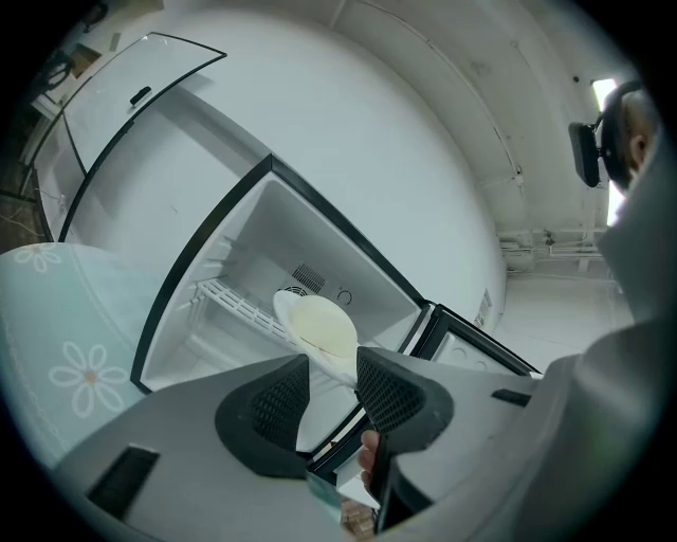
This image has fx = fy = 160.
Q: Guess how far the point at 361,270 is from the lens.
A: ~30.8cm
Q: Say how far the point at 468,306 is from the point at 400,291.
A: ~156.1cm
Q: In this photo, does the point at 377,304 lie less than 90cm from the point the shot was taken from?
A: Yes
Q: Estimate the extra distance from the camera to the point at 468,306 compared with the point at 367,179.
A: ~51.1cm
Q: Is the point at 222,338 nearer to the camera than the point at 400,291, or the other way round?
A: The point at 400,291
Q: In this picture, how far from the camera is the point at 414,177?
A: ~92.1cm
